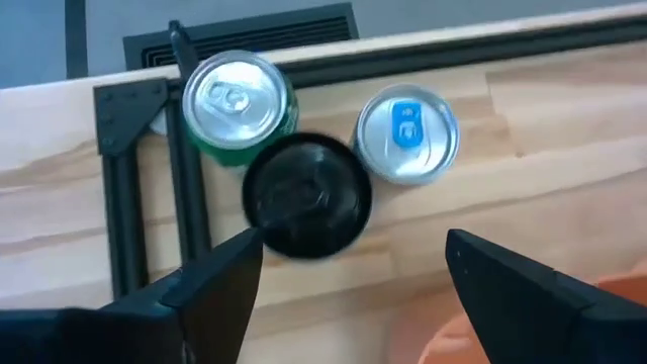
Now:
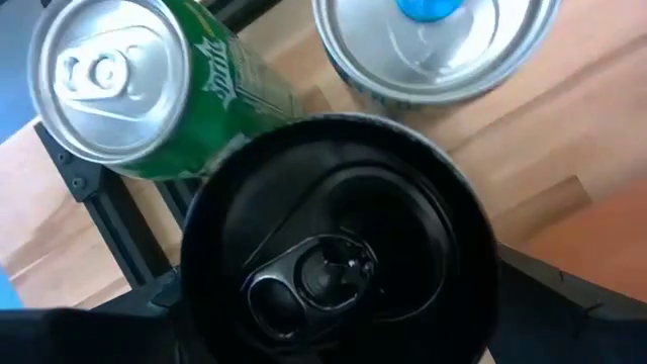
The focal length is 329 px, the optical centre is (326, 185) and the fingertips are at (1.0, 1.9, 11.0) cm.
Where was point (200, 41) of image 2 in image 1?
[289, 106]
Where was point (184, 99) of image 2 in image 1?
[271, 131]
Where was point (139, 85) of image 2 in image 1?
[248, 112]
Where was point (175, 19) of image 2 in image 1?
[284, 91]
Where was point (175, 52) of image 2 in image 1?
[276, 106]
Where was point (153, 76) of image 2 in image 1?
[256, 111]
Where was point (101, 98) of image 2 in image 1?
[224, 109]
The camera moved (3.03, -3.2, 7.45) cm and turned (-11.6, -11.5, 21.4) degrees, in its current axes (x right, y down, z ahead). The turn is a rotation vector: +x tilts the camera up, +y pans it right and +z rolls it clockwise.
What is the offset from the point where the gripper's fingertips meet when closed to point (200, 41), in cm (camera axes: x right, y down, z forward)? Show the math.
Match in image 1: (289, 106)
Lens distortion: small
Corrected for the turn = (289, 106) rotated by (11.6, 11.5, -21.4) degrees = (313, 42)
Disparity in x = 313 - 200 = 113 px
Pixels from centre = 313 - 326 = -13 px
Depth = (focal length * move right - pixels from centre * move ahead) / disparity = (329 * 3.03 - (-13) * 7.45) / 113 = (996.87 - (-96.85)) / 113 = 1093.72 / 113 = 9.7 cm
Right of the camera = (x - centre x) * depth / focal length = (200 - 326) * 9.7 / 329 = -3.7 cm
Down from the camera = (y - centre y) * depth / focal length = (41 - 185) * 9.7 / 329 = -4.2 cm
Offset = (right, down, depth) - fingertips = (-3.7, -4.2, 9.7) - (1.0, 1.9, 11.0) = (-4.7, -6.1, -1.3) cm
Between the fingers? no
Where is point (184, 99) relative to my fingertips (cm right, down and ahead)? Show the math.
Match in image 1: (271, 131)
Lens distortion: small
Corrected for the turn = (271, 131) rotated by (11.6, 11.5, -21.4) degrees = (306, 75)
Disparity in x = 306 - 184 = 122 px
Pixels from centre = 306 - 326 = -20 px
Depth = (focal length * move right - pixels from centre * move ahead) / disparity = (329 * 3.03 - (-20) * 7.45) / 122 = (996.87 - (-149)) / 122 = 1145.87 / 122 = 9.4 cm
Right of the camera = (x - centre x) * depth / focal length = (184 - 326) * 9.4 / 329 = -4.1 cm
Down from the camera = (y - centre y) * depth / focal length = (99 - 185) * 9.4 / 329 = -2.5 cm
Offset = (right, down, depth) - fingertips = (-4.1, -2.5, 9.4) - (1.0, 1.9, 11.0) = (-5.1, -4.4, -1.6) cm
Between the fingers? no
